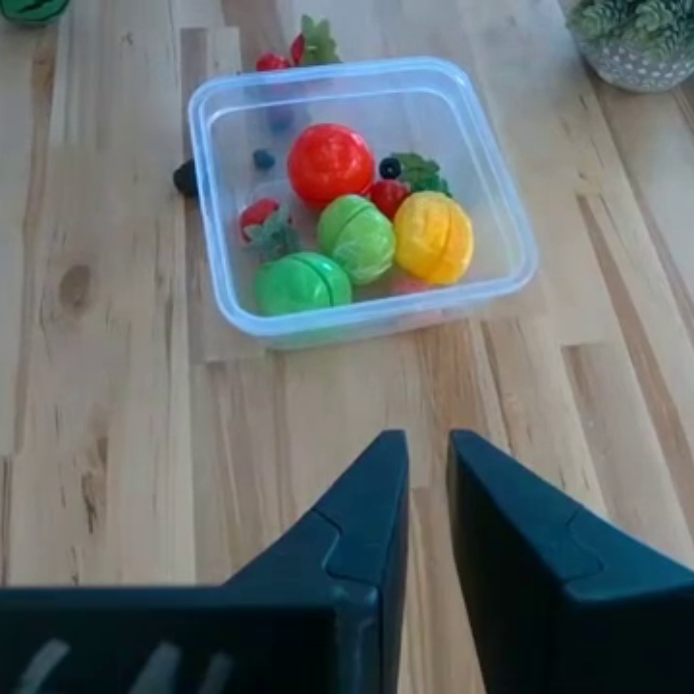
Q: Judging by the image, how wide do you think the red ball seen at [332, 155] is?
A: 52 millimeters
Q: How far away from the viewer does the red ball seen at [332, 155] sit?
A: 383 millimeters
